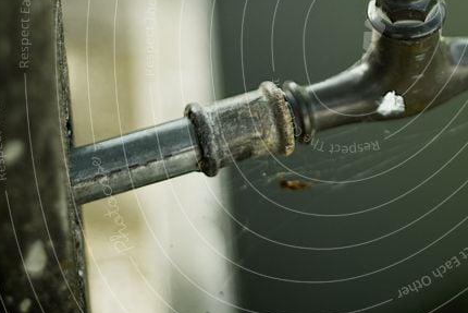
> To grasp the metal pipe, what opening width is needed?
around 23 millimetres
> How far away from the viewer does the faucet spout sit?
around 597 millimetres
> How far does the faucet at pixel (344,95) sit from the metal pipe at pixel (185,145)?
around 78 millimetres
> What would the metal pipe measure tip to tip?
around 100 millimetres
